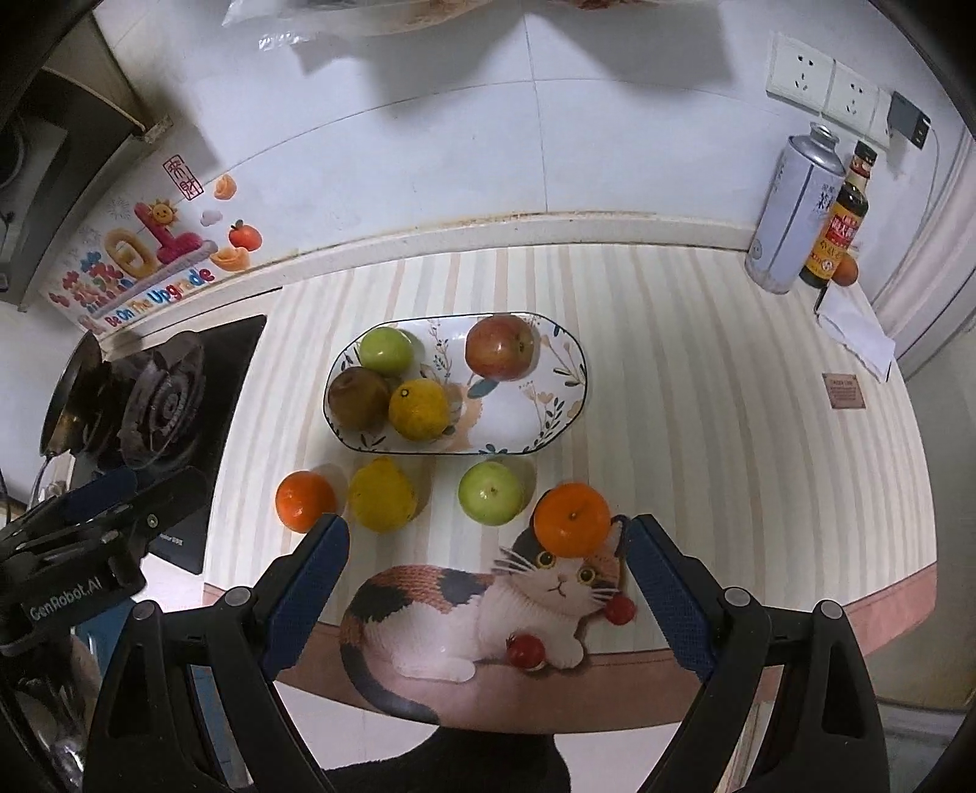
1. Tell me the distance from the camera to the green apple at [489, 491]. Use inches.
11.4 inches
2. Looking at the red apple at [499, 348], how wide is it? Use inches.
2.5 inches
3. Any idea how wide the green apple at [489, 491] is? Use inches.
2.1 inches
